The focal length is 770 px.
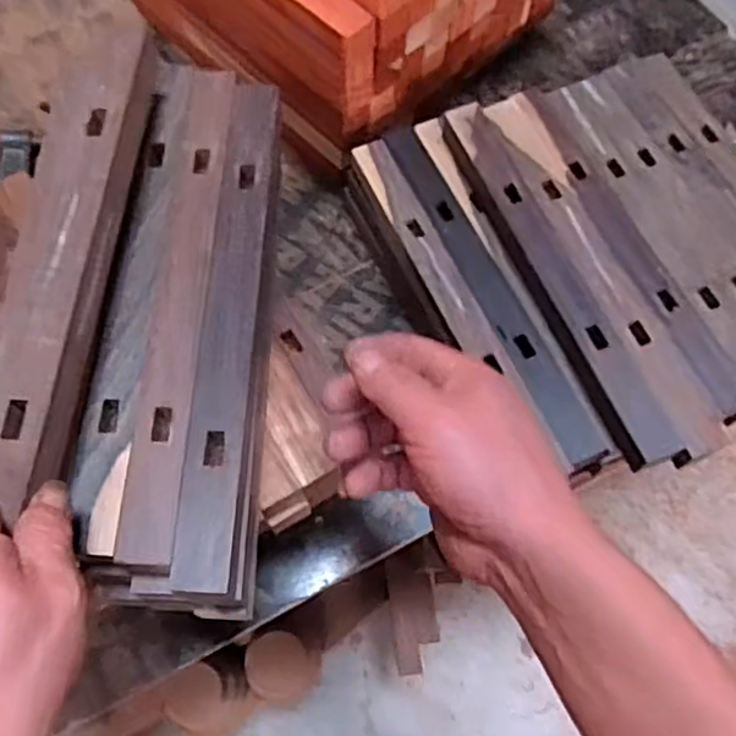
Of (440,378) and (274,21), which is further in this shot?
(274,21)

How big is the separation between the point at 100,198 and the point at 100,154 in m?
0.028

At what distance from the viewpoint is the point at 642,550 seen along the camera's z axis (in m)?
1.335

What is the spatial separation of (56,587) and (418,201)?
441 millimetres

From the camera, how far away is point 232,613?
1.417 ft

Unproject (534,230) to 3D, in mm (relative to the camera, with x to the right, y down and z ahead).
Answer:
(128, -106, 608)

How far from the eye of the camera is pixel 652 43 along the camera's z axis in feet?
2.746

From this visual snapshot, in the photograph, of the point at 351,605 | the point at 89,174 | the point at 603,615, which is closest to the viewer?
the point at 603,615

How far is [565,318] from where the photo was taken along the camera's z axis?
58.5 cm

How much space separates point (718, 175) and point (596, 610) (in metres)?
0.478

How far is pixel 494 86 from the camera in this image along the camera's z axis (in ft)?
2.642

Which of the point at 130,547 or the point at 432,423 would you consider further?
the point at 130,547

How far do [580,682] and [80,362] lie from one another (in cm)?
27.8

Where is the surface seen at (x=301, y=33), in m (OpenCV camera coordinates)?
(-0.053, -0.267, 0.614)

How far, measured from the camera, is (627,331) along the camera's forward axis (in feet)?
1.882

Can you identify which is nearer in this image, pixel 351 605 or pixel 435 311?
pixel 435 311

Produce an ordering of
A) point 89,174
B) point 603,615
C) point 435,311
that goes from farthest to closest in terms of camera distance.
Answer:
point 435,311
point 89,174
point 603,615

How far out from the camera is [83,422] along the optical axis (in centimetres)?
41.6

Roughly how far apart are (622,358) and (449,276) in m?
0.145

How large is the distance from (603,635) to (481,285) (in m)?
0.351

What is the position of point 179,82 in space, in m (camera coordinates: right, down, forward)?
(-0.126, -0.190, 0.508)

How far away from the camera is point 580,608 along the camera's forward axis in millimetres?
315

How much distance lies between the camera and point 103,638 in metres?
0.581
